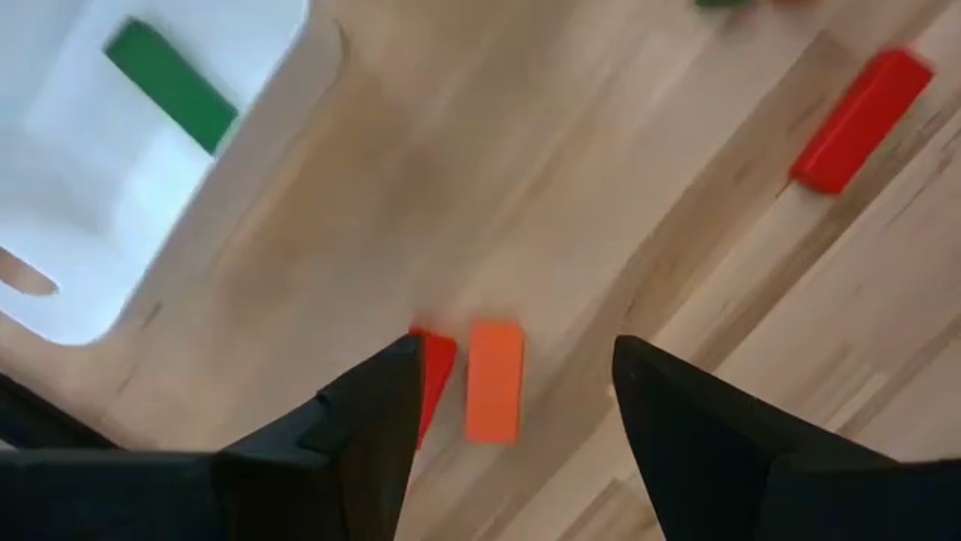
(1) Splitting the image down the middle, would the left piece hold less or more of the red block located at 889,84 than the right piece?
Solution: less
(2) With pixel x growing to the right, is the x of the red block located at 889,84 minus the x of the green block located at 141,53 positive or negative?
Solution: positive
